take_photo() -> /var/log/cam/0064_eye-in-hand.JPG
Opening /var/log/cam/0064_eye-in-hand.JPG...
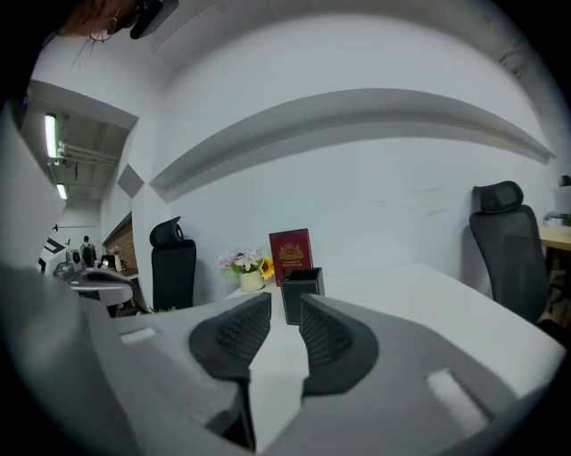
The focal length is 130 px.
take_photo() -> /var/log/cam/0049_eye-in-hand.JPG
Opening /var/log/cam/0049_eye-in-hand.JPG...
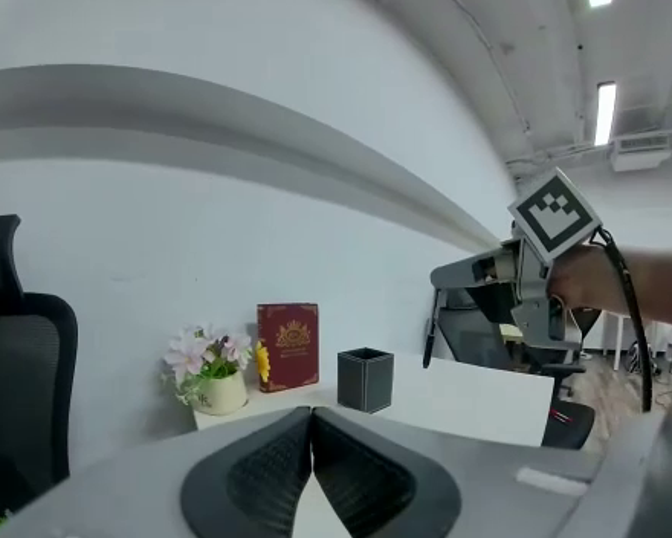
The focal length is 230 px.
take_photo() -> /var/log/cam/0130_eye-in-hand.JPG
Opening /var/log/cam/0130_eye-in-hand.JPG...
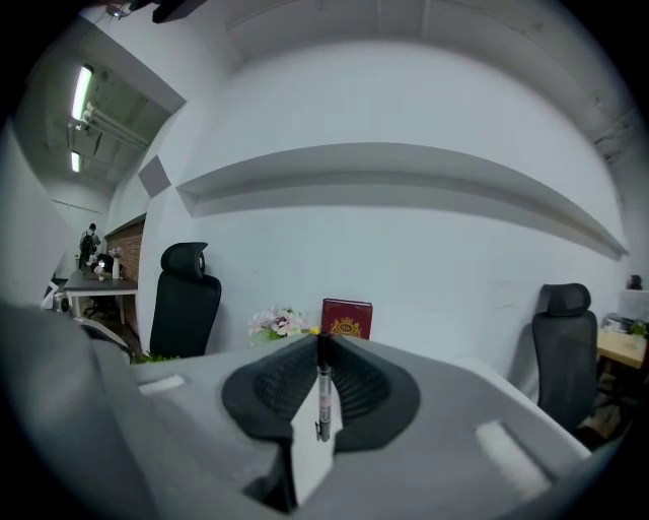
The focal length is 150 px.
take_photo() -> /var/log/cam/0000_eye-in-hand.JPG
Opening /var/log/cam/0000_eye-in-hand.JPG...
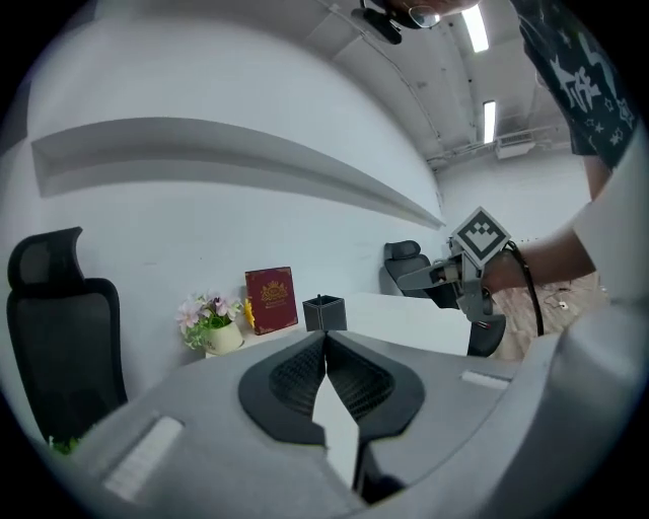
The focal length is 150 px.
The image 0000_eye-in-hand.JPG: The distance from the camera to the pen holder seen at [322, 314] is 37 centimeters.
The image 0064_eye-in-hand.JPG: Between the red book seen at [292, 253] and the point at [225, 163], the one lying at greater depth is the point at [225, 163].
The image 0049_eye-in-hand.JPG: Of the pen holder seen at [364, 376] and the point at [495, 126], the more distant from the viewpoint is the point at [495, 126].
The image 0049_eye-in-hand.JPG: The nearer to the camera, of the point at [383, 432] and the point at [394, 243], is the point at [383, 432].
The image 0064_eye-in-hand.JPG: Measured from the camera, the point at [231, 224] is 69 centimeters away.
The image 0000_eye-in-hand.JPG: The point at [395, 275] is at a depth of 108 centimeters.
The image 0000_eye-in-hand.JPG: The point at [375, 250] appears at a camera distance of 114 centimeters.
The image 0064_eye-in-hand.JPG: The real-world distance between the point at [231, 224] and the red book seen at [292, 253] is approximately 38 centimeters.
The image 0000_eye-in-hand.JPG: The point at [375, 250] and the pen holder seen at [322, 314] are 89 centimeters apart.
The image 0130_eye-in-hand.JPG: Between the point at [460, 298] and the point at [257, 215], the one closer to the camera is the point at [460, 298].
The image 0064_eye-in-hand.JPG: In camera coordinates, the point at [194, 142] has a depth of 55 centimeters.
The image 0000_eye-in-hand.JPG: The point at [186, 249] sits 41 centimeters from the camera.
